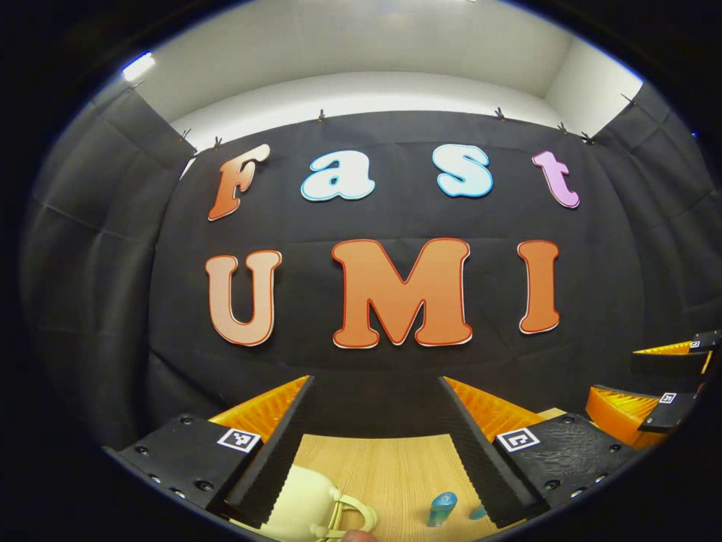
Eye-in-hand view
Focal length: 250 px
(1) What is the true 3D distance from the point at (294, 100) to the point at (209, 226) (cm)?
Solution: 87.1 cm
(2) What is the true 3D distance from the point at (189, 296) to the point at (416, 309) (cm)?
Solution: 79.9 cm
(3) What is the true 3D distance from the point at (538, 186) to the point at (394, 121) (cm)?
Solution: 61.8 cm
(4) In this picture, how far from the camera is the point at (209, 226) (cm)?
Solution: 78.0 cm
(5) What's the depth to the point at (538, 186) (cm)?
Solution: 65.5 cm
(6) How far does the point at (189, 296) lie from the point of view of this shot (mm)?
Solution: 726 mm
